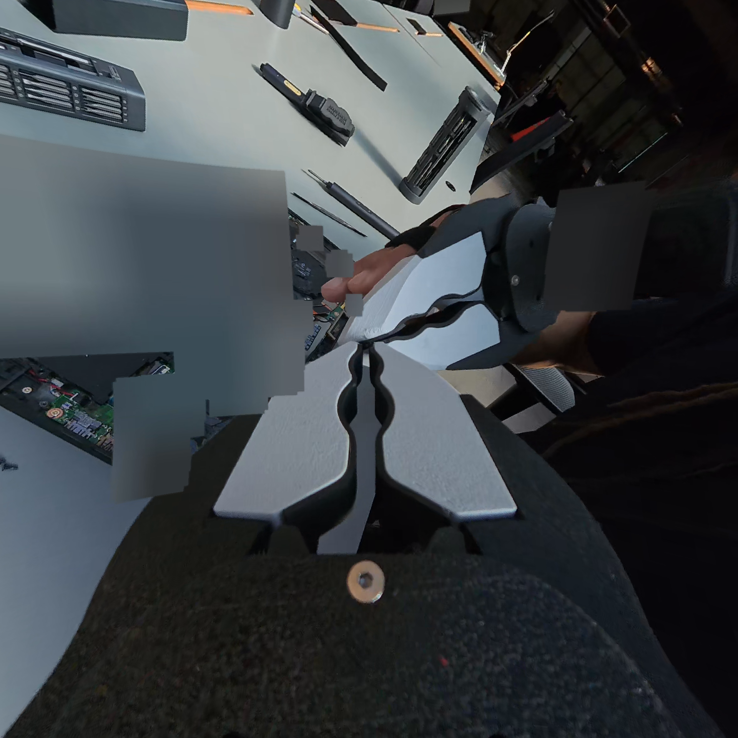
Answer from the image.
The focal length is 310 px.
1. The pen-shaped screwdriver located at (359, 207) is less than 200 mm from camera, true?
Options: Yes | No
No
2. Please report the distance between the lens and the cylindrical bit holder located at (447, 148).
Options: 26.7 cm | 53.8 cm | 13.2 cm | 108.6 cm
53.8 cm
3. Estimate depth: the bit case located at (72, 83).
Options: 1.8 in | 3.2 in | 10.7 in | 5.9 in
10.7 in
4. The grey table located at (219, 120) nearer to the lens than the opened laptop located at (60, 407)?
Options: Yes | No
No
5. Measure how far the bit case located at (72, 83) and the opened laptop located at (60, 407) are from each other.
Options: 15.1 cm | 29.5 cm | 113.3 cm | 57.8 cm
29.5 cm
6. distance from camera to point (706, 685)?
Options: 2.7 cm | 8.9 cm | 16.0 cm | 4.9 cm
16.0 cm
